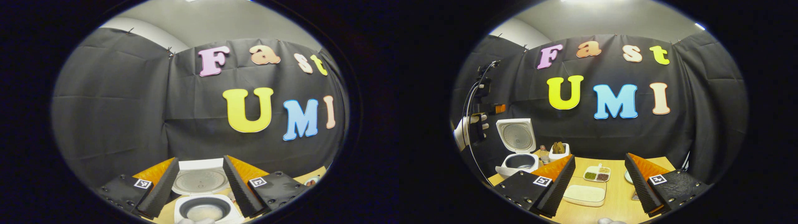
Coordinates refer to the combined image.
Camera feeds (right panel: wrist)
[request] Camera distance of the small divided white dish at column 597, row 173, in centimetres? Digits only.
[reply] 50.2
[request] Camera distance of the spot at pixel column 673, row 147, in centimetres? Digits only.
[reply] 66.5
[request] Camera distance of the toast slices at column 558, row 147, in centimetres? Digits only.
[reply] 54.5
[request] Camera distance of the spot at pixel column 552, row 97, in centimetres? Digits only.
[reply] 75.8
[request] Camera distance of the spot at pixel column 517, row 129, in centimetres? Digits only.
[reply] 40.5
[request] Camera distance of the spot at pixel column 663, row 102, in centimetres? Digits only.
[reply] 69.3
